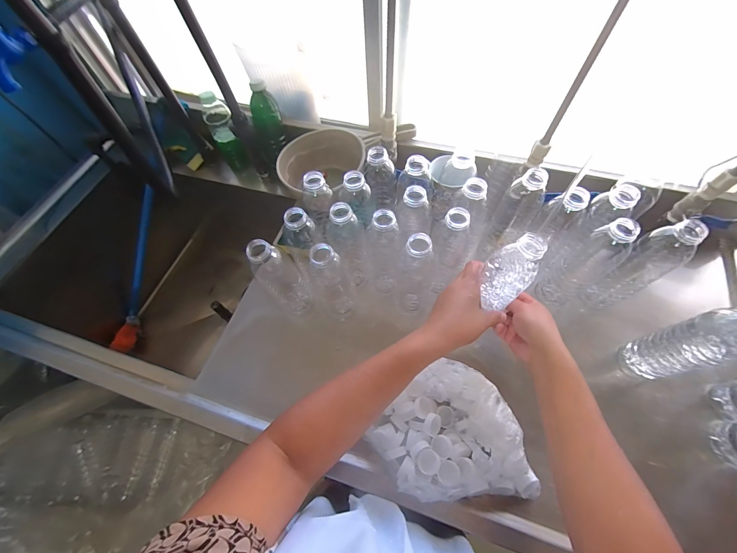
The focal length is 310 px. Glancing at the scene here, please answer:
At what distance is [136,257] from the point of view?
80.4 cm

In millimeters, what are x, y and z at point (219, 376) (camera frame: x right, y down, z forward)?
(-253, 169, 527)

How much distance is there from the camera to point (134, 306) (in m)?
0.88

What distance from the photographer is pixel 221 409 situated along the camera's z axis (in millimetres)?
503

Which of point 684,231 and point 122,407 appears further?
point 122,407

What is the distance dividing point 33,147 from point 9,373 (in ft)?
1.74

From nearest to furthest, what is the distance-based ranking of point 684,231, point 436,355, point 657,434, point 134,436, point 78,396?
1. point 436,355
2. point 684,231
3. point 657,434
4. point 78,396
5. point 134,436

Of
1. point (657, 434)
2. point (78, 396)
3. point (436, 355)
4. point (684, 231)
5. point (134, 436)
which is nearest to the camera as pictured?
point (436, 355)

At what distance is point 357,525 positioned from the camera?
0.910ft

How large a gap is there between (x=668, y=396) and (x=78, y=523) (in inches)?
45.30

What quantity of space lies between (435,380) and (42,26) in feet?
2.13

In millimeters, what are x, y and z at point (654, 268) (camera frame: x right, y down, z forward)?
(408, -11, 442)

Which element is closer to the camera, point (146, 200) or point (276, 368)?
point (276, 368)

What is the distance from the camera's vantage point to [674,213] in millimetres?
510

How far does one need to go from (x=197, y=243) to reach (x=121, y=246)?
9.49 inches

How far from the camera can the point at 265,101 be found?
619 millimetres

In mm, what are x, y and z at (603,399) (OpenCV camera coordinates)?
(372, 195, 492)

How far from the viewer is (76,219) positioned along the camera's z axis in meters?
0.70

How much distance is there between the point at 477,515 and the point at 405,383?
243 millimetres

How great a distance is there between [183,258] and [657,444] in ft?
3.92

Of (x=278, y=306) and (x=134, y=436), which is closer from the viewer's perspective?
(x=278, y=306)

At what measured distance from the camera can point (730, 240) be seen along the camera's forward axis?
0.60 metres

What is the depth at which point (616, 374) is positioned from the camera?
0.51 m
